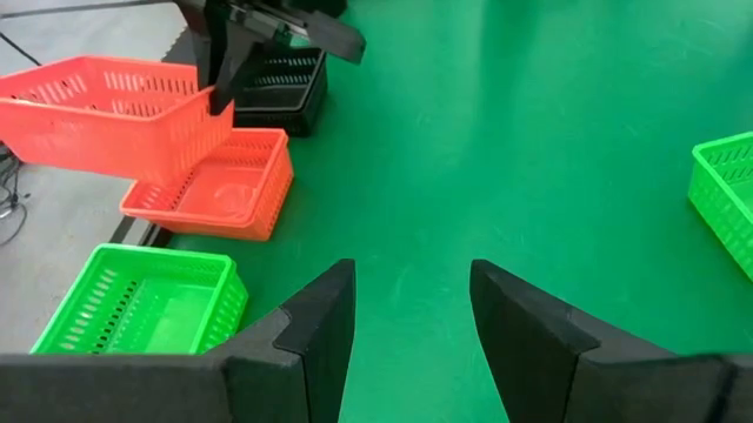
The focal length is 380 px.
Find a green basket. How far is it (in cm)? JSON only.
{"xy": [155, 300], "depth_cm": 38.0}
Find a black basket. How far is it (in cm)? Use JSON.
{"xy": [291, 75], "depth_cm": 51.1}
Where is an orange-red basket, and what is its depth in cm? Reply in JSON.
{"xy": [102, 115], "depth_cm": 24.2}
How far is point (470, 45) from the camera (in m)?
0.506
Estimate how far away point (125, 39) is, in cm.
243.5
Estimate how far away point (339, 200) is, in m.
0.414
